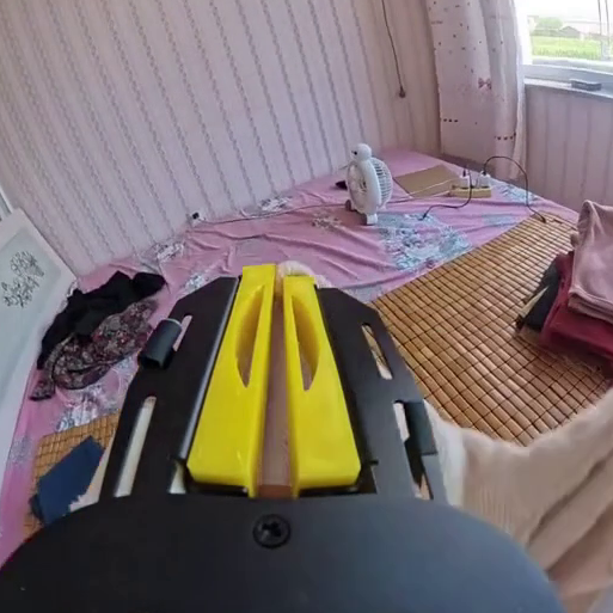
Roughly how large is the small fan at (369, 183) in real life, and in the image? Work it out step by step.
Real size ≈ 36.1 cm
Opposite edges: (369, 147), (369, 225)
Apparent size = 225 - 147 = 78 px
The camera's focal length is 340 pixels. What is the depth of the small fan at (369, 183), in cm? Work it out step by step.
Distance = focal length · real size / apparent size = 340 · 36.1 / 78 = 157.4 cm
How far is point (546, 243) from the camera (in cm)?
108.5
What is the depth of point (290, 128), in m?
2.088
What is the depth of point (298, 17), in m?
1.739
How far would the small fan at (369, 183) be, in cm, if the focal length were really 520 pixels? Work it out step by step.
Distance = focal length · real size / apparent size = 520 · 36.1 / 78 = 240.7 cm
